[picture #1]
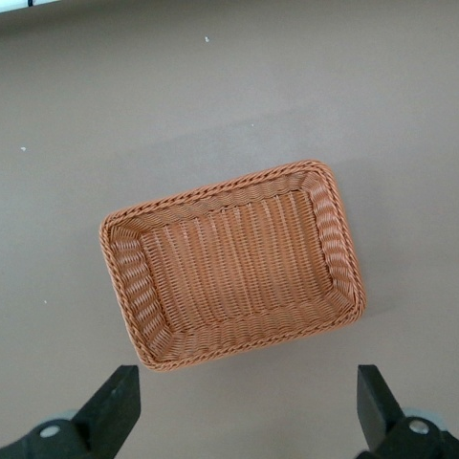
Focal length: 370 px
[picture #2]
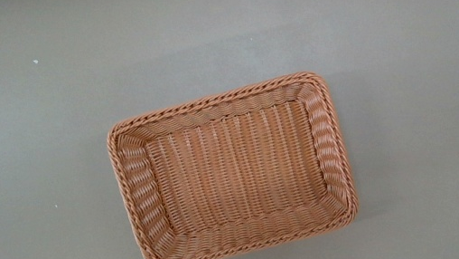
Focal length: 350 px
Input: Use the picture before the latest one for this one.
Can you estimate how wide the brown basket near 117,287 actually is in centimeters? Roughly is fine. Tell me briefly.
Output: Just about 24 cm.
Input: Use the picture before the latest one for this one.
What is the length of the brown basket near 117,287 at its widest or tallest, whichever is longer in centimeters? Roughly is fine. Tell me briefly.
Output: Estimated 34 cm.
